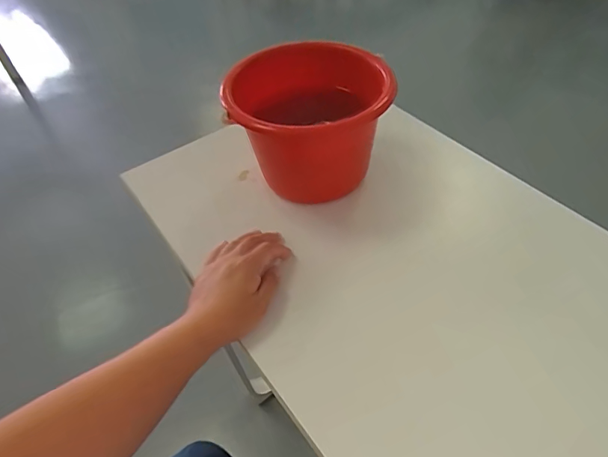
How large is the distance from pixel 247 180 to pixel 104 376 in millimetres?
297

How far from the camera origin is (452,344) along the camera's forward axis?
29.93 inches

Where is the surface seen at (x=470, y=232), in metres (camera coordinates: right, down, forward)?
(0.280, 0.007, 0.690)

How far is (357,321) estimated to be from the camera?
2.637 ft

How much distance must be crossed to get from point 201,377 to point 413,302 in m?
0.592

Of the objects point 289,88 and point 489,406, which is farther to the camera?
point 489,406

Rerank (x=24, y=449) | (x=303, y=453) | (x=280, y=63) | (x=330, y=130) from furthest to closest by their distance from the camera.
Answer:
(x=303, y=453) → (x=280, y=63) → (x=330, y=130) → (x=24, y=449)

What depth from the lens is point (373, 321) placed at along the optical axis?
78.2 cm

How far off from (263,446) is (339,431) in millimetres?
370

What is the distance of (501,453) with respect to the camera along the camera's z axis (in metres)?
0.727

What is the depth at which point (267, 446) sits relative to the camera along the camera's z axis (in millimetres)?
1077

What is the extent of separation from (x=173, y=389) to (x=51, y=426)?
8.8cm

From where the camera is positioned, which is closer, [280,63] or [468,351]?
[280,63]

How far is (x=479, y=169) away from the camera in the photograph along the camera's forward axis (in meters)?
0.630

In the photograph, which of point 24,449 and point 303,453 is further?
point 303,453

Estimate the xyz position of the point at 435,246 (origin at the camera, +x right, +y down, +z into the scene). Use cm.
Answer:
(22.8, 3.1, 71.5)

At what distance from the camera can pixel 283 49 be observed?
1.681 feet

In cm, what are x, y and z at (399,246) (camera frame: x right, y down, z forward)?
(16.7, 3.1, 72.1)

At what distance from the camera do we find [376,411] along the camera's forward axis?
2.571 feet

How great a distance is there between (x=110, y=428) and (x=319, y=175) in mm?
309

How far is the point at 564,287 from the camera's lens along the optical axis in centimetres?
72.1

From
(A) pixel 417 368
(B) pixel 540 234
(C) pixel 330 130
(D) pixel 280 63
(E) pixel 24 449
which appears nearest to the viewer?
(E) pixel 24 449

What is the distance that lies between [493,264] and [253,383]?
676 millimetres
